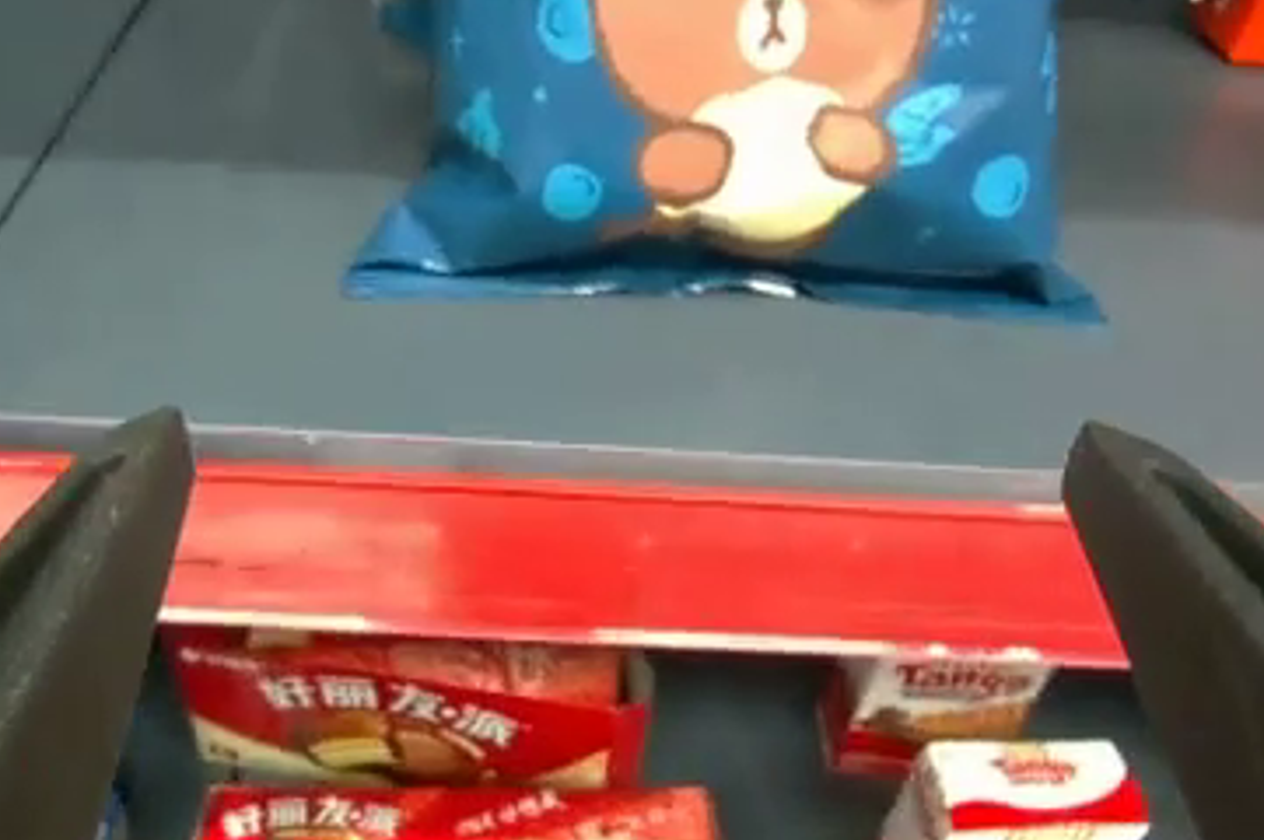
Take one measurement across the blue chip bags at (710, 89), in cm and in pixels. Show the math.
Actual size ≈ 18.4 cm
Endpoints: (435, 89), (1055, 89)
Size in the image = 1055 - 435 = 620 px
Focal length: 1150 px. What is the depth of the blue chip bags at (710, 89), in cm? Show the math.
Depth = focal length × actual size / size in the image = 1150 × 18.4 / 620 = 34.1 cm
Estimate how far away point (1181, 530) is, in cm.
10.0
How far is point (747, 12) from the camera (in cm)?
31.5
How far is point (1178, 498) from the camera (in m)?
0.105
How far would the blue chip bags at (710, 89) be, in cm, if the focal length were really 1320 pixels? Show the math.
Depth = focal length × actual size / size in the image = 1320 × 18.4 / 620 = 39.2 cm
